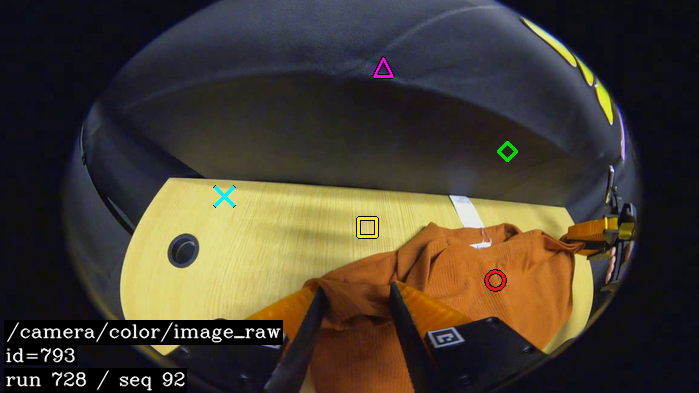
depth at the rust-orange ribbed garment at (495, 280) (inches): 6.3
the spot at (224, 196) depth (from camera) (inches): 9.6
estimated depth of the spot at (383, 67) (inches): 4.2
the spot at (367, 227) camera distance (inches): 9.2
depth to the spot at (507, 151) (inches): 6.2
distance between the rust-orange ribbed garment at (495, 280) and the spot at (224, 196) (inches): 15.2
